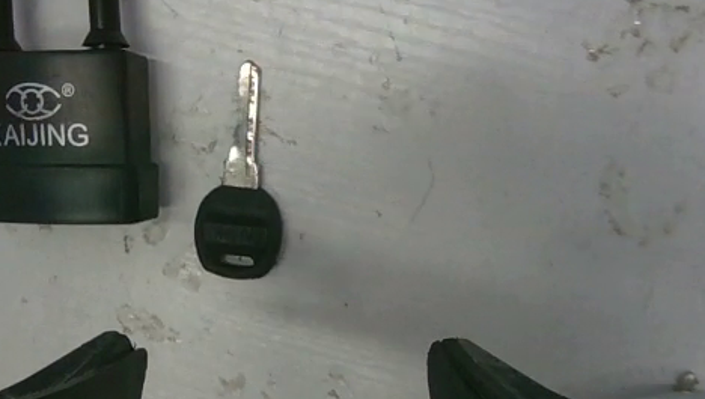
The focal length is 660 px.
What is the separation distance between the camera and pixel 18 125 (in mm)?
175

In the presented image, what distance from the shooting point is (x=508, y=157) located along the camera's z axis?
0.187 meters

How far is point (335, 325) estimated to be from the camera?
0.201 metres

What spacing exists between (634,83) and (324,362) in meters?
0.118

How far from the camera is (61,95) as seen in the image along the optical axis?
173 mm

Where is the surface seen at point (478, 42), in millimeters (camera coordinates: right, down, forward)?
(33, -41, 184)

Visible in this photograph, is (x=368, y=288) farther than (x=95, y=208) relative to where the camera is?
Yes

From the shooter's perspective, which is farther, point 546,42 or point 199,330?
point 199,330

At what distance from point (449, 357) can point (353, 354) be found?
0.261ft

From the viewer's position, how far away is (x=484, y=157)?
0.616 ft

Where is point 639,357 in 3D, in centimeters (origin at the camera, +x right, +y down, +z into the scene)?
(8.2, 4.6, 19.1)

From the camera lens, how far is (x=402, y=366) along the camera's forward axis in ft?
0.656

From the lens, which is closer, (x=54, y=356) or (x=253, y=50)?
(x=253, y=50)

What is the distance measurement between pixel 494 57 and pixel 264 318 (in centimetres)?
10.2

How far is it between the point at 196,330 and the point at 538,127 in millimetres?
120

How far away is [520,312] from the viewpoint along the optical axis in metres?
0.193

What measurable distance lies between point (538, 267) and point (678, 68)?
62 mm

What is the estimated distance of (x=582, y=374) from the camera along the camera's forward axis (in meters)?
0.194

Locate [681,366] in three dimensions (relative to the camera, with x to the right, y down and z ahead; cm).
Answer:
(9.3, 4.8, 19.0)

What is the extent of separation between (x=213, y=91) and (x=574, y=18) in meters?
0.101

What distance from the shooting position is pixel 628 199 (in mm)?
185
